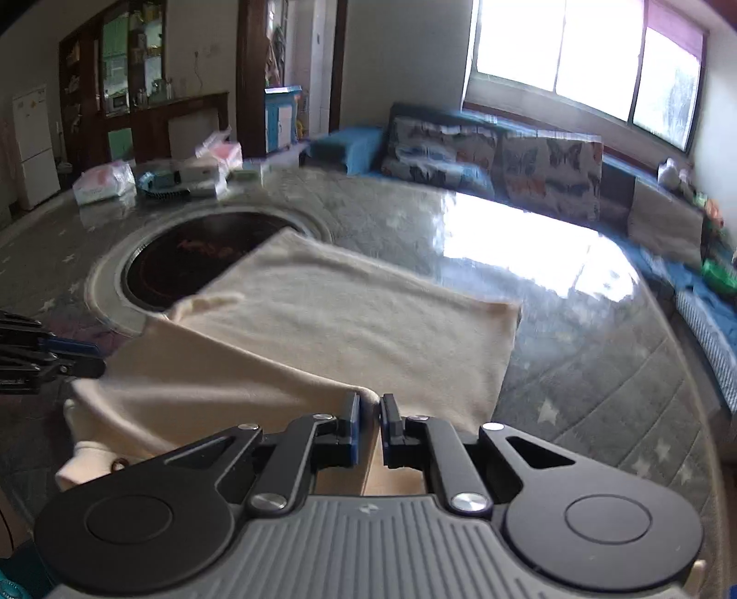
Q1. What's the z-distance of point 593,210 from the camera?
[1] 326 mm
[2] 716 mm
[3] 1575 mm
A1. 3

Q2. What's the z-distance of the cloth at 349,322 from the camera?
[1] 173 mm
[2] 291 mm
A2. 2

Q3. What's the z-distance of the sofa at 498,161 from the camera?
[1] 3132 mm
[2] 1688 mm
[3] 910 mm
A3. 2

